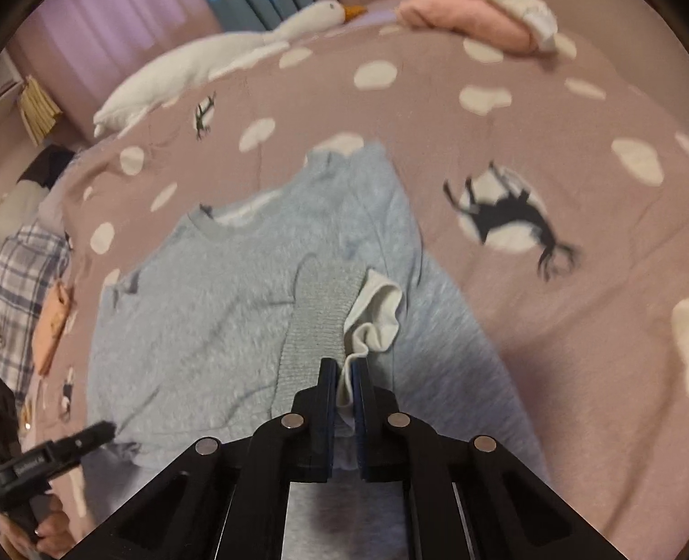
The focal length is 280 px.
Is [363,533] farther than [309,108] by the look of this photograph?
No

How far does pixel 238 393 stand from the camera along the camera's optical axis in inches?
5.60

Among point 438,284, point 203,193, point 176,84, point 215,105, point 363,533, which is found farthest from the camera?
point 176,84

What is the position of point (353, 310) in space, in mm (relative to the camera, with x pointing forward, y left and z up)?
(135, -4, -15)

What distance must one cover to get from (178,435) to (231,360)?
6.7 centimetres

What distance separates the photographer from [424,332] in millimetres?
131

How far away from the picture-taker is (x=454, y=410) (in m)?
0.107

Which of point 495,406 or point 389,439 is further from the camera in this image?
point 495,406

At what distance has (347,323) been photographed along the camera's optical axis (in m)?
0.132

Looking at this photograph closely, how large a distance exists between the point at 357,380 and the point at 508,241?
0.403ft

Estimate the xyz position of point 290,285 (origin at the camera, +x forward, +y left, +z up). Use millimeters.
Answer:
(174, 34, -4)

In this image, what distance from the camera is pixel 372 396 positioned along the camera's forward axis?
0.291 ft

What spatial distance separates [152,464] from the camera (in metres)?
0.136

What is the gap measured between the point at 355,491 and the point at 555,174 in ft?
0.819

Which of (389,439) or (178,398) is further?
(178,398)

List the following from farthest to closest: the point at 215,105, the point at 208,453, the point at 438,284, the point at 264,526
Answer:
the point at 215,105 > the point at 438,284 > the point at 208,453 > the point at 264,526

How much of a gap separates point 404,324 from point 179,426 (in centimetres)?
15.6

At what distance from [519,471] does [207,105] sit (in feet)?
2.044

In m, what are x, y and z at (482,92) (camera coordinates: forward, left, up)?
(0.252, -0.164, 0.228)

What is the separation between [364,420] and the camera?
0.077m

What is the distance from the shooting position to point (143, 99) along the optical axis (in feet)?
1.466

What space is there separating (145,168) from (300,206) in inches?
18.35

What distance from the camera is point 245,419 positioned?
13.3 cm
